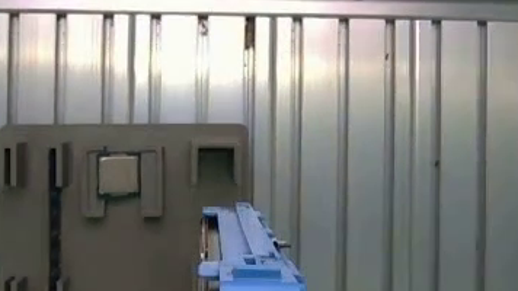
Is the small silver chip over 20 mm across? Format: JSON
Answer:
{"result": true}
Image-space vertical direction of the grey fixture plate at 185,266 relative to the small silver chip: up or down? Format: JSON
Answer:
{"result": "down"}
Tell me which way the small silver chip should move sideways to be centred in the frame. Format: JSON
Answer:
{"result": "right"}
